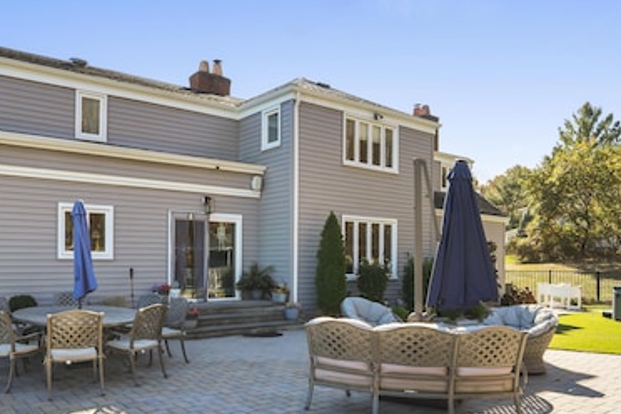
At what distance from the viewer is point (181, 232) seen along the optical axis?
1157 cm

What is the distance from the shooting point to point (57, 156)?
31.4ft

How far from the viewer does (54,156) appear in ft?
31.3

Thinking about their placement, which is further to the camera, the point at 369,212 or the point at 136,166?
the point at 369,212

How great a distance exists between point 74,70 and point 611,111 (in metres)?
50.4

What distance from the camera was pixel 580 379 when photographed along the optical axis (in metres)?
7.34

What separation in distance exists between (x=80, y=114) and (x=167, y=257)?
431cm

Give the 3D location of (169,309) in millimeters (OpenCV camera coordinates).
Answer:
(-2399, 1740, 7749)

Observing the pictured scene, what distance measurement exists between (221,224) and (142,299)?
14.6 ft

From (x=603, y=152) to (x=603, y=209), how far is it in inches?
126

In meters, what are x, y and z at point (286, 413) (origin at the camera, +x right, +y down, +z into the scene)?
(-0.28, 2.23, 5.06)

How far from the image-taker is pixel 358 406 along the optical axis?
5.51 m

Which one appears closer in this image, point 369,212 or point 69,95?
point 69,95

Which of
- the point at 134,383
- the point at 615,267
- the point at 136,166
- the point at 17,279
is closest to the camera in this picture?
the point at 134,383

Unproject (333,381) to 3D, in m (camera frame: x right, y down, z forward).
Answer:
(0.22, 1.87, 5.13)

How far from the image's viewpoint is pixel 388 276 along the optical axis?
14051mm

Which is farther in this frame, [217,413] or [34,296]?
[34,296]

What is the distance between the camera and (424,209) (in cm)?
1603

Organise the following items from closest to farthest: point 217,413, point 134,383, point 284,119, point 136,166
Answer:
1. point 217,413
2. point 134,383
3. point 136,166
4. point 284,119

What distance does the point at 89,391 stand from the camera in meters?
5.51

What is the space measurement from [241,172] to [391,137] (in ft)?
17.0

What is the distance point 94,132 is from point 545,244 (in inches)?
1132

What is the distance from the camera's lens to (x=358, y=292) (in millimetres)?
13541
